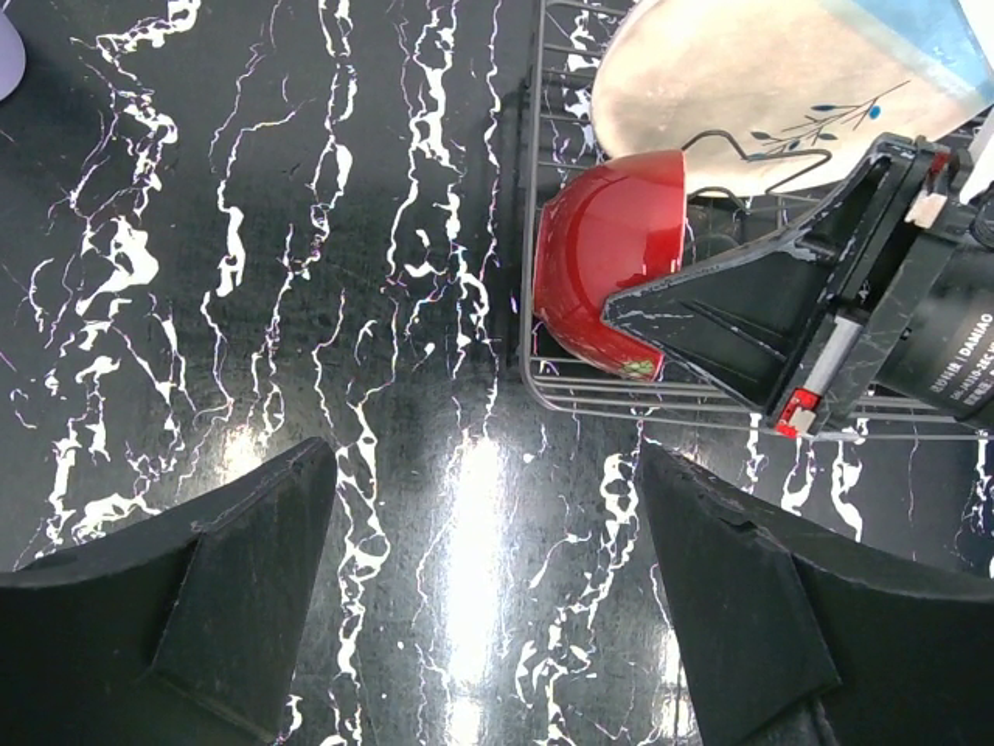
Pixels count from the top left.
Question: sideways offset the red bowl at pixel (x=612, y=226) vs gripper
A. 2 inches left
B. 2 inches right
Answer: B

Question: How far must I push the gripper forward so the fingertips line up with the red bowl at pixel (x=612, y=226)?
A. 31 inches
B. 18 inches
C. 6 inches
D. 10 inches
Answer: C

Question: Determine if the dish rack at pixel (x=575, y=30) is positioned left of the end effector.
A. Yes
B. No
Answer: B

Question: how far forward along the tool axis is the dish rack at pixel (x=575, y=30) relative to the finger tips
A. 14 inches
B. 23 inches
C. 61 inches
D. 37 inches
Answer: A

